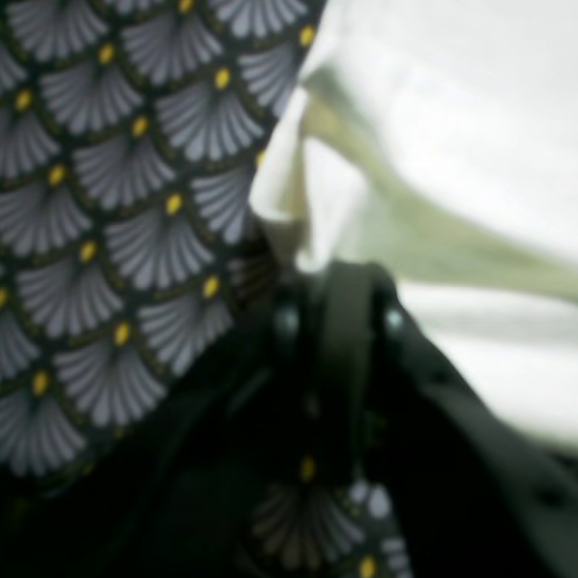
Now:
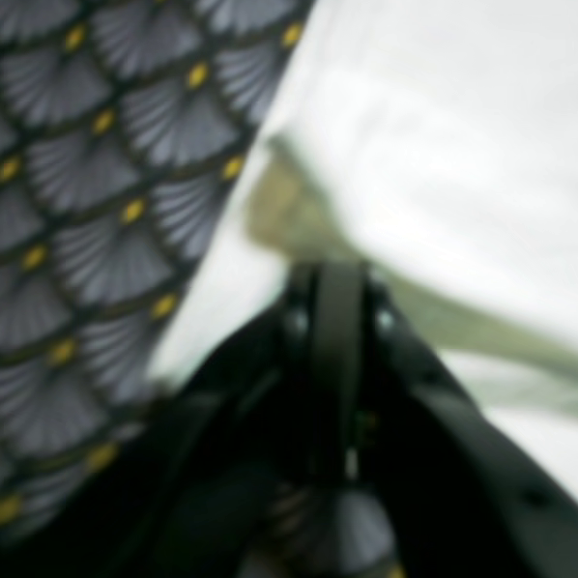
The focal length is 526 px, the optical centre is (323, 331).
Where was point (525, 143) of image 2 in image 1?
[538, 106]
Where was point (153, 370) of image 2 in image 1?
hidden
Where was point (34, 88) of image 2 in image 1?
[75, 97]
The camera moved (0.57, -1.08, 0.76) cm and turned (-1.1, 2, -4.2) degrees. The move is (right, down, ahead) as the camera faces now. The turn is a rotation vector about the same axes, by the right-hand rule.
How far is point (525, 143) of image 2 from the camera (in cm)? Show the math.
Same point in image 1: (538, 106)
Lens distortion: small
Corrected for the turn = (538, 106) rotated by (1.1, -2, 4.2) degrees = (535, 113)
Parallax in y = 113 - 143 = -30 px
Pixels from centre = 113 - 331 = -218 px
Depth = (focal length * move down - pixels from centre * move ahead) / parallax = (526 * (-1.08) - (-218) * 0.76) / (-30) = (-568.08 - (-165.68)) / (-30) = -402.4 / (-30) = 13.4 cm
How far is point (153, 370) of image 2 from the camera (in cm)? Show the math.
Same point in image 1: hidden, so can't triangulate
Estimated depth ≈ 12.6 cm
